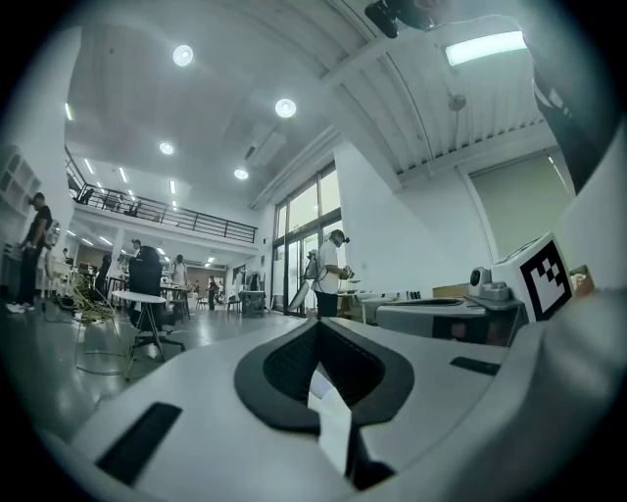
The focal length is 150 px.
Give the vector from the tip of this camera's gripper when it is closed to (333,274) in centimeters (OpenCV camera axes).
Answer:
(21.3, 26.4, 166.3)

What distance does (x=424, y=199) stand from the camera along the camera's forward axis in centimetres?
187.7

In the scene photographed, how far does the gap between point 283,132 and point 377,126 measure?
3368 mm

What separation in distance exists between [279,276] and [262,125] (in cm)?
469.0

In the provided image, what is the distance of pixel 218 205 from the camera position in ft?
17.417

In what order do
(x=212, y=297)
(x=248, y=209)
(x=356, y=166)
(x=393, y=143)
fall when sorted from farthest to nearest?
(x=248, y=209) → (x=212, y=297) → (x=356, y=166) → (x=393, y=143)

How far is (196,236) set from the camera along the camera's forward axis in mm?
4350

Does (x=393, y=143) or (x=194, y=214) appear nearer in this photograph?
(x=393, y=143)

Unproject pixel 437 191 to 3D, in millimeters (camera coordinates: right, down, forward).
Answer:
(1809, -840, 1741)

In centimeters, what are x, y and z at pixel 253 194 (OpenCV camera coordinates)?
(-277.1, -238.6, 606.2)

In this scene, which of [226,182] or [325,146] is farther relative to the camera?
[226,182]

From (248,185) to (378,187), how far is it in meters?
5.218

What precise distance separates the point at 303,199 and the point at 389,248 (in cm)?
341.7

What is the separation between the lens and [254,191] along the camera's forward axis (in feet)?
19.339

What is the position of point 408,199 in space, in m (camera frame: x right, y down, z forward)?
(1.480, -0.779, 2.072)

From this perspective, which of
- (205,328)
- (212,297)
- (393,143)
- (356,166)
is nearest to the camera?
(393,143)

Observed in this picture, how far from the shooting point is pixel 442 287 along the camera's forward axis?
155.1 centimetres

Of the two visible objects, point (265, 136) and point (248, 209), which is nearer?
point (265, 136)

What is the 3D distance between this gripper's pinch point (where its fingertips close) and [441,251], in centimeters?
230.1

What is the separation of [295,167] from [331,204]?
192.1 cm

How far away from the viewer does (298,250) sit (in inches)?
172.41

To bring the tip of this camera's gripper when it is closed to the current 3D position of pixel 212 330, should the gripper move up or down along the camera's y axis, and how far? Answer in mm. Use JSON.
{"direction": "down", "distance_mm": 1413}

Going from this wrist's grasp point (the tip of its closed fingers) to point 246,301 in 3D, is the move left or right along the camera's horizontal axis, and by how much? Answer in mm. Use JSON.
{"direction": "left", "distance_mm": 2176}

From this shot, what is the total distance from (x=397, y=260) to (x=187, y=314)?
4.799m

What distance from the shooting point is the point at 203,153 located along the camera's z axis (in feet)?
13.089

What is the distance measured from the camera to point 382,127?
137.7cm

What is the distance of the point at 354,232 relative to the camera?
2717mm
